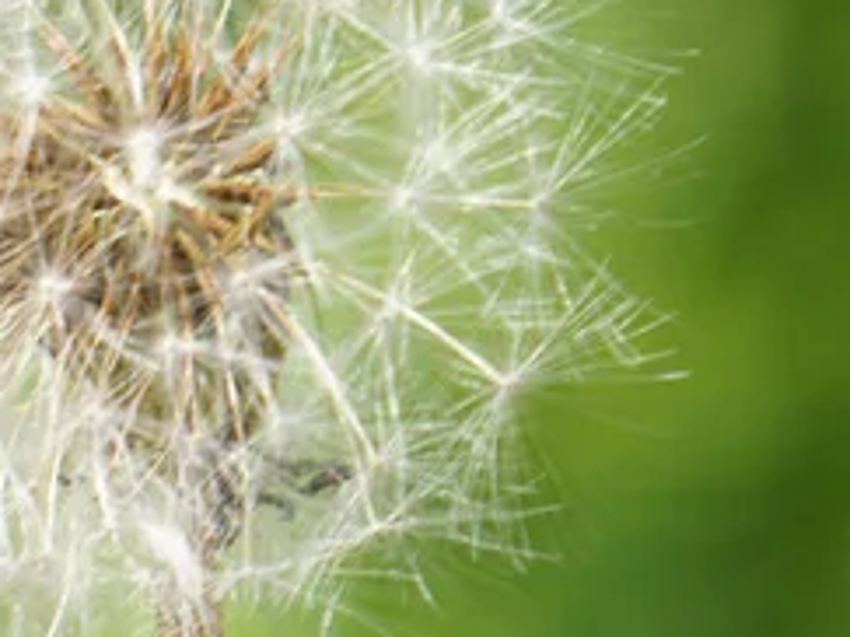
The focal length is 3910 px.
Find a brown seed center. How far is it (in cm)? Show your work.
Location: (148, 229)
Opposite edges: (75, 50), (208, 435)
Span in pixels = √((208 - 75)² + (435 - 50)²) = 407 px
Actual span ≈ 1.5 cm
Depth = focal length · actual span / span in pixels = 3910 · 1.5 / 407 = 14.4 cm
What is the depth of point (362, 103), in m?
0.16
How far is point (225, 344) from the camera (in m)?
0.14
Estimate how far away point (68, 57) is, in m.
0.15
